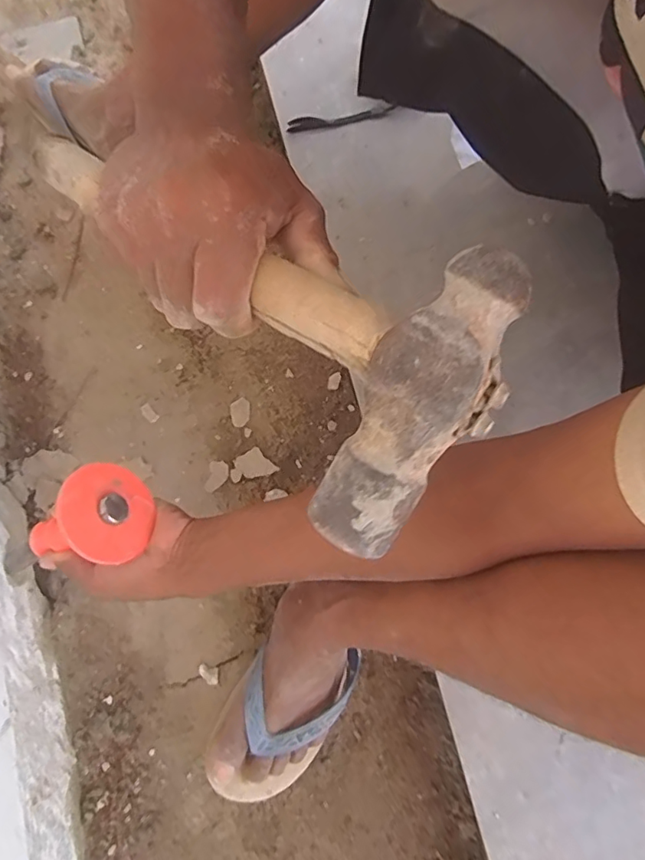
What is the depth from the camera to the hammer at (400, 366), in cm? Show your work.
Edges: (33, 551), (524, 267)
Real size across the view ≈ 26.1 cm
Size in pixels = √((524 − 33)² + (551 − 267)²) = 567 px
Focal length ≈ 520 px
Depth = focal length × real size / size in pixels = 520 × 26.1 / 567 = 23.9 cm
